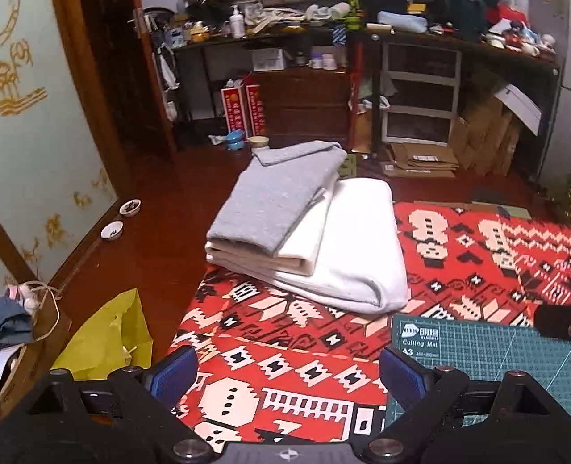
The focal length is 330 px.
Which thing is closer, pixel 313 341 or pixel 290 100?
pixel 313 341

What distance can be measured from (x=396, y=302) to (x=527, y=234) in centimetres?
33.7

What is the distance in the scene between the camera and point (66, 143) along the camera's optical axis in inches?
49.48

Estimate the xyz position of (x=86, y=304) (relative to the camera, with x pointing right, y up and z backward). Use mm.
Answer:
(-824, -276, -1174)

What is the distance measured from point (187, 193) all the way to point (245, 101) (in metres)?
0.707

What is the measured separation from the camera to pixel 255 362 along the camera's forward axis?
14.18 inches

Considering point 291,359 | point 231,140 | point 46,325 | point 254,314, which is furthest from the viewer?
point 231,140

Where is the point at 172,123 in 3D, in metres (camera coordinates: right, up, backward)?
(-0.703, 0.691, -1.926)

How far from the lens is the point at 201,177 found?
1859 mm

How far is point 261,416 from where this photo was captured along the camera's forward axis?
307 millimetres

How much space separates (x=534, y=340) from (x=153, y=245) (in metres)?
1.425

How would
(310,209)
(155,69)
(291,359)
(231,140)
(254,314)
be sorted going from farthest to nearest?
(231,140) > (155,69) > (310,209) > (254,314) > (291,359)

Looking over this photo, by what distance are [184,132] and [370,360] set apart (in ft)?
7.360

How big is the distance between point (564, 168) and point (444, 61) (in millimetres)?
900

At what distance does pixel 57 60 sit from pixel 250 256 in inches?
57.26

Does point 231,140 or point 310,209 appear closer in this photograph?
point 310,209

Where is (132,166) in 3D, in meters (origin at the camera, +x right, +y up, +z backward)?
(-1.064, 0.480, -2.127)

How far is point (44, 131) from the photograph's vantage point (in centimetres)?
111.9

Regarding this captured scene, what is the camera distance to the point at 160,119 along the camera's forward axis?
1890 millimetres

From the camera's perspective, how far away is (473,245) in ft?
1.585

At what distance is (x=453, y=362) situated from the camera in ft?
1.080

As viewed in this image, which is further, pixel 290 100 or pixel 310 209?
pixel 290 100

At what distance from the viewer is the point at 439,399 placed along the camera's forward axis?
70 mm
